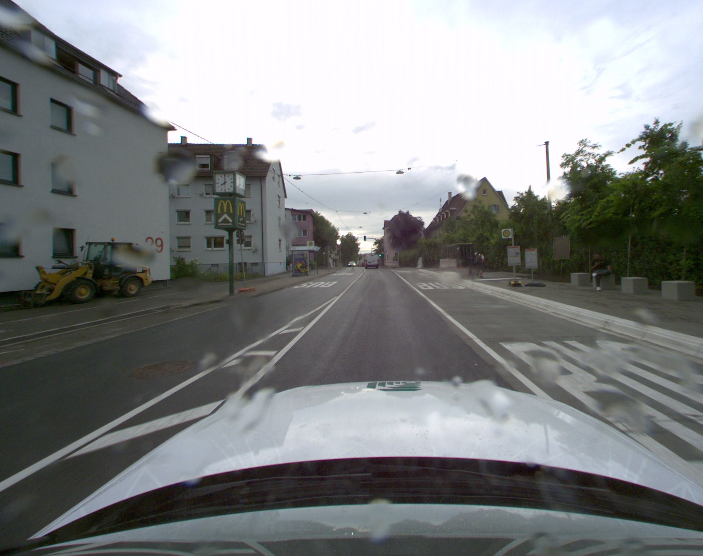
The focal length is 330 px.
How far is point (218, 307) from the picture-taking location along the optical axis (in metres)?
12.4

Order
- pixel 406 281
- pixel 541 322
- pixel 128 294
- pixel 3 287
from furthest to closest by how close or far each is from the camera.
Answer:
pixel 406 281, pixel 128 294, pixel 3 287, pixel 541 322

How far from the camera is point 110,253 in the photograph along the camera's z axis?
53.2 feet

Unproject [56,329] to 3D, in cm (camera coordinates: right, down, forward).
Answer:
(-784, 131, 1001)

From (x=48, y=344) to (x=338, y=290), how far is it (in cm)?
1043

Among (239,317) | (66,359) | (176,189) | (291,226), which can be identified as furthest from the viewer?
(291,226)

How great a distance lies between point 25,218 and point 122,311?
6.55 meters

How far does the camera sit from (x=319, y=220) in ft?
219

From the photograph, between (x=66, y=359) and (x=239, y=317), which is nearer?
(x=66, y=359)

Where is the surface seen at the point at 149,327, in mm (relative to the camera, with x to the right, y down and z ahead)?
(-5006, 1204, 9084)

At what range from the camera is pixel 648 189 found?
10849 millimetres

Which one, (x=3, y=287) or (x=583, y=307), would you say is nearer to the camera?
(x=583, y=307)

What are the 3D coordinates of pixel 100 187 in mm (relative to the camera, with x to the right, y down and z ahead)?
(-12441, -4539, 17924)

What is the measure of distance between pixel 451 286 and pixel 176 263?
21.8 m

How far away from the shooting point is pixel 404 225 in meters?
65.4

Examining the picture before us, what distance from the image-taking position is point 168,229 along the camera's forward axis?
72.9 ft

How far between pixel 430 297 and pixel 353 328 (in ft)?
18.1

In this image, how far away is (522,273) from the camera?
20957mm

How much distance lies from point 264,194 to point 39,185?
65.5 ft

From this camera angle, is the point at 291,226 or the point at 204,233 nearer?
the point at 204,233

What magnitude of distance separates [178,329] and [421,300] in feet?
24.4

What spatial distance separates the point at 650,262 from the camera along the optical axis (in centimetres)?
1088

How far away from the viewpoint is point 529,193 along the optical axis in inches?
848
